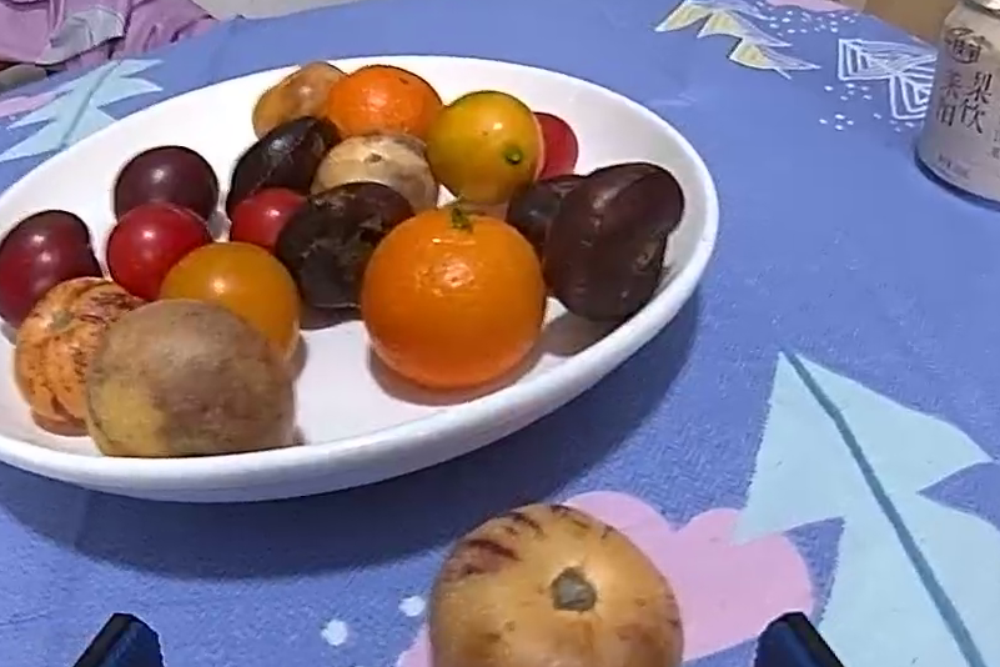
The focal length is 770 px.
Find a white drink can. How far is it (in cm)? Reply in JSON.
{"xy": [999, 73], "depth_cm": 24.1}
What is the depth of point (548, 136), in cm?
25.3
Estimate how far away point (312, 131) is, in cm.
23.9
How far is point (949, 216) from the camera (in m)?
0.276
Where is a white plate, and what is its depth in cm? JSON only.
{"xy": [367, 445], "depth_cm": 14.1}
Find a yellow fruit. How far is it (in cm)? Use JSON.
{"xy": [485, 146], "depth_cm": 21.8}
